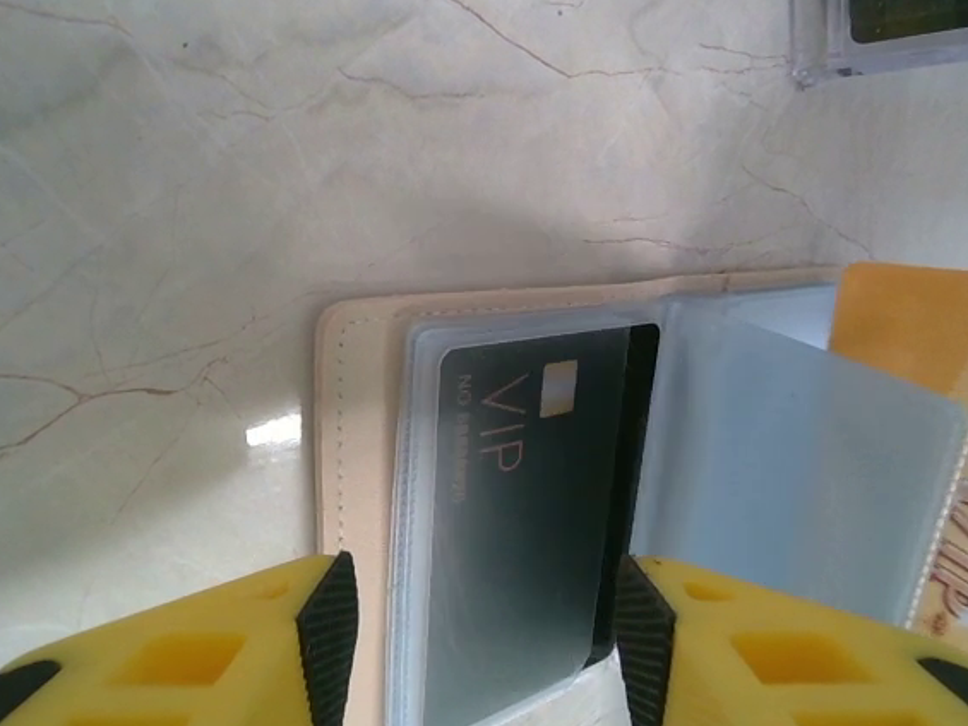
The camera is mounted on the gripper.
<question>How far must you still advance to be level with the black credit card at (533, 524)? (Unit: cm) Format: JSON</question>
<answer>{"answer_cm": 4.4}</answer>
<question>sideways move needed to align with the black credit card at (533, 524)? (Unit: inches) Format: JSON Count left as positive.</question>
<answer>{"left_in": -0.4}</answer>
